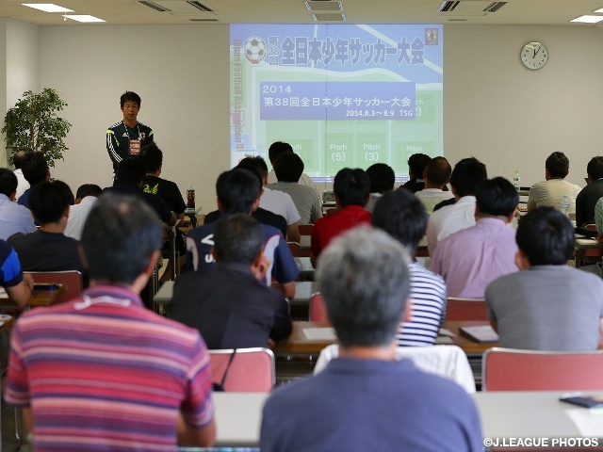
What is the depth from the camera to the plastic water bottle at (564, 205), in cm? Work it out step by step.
Opposite edges: (566, 194), (566, 215)
Real size across the line of sight ≈ 19.4 cm
Size in pixels = 215 - 194 = 21 px
Focal length ≈ 890 px
Depth = focal length · real size / size in pixels = 890 · 19.4 / 21 = 822.2 cm
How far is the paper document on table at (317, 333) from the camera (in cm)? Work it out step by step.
Opposite edges: (303, 333), (335, 333)
Real size across the line of sight ≈ 12.3 cm
Size in pixels = 335 - 303 = 32 px
Depth = focal length · real size / size in pixels = 890 · 12.3 / 32 = 342.1 cm
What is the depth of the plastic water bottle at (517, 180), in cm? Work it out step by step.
Opposite edges: (517, 169), (517, 190)
Real size across the line of sight ≈ 30.1 cm
Size in pixels = 190 - 169 = 21 px
Depth = focal length · real size / size in pixels = 890 · 30.1 / 21 = 1275.7 cm
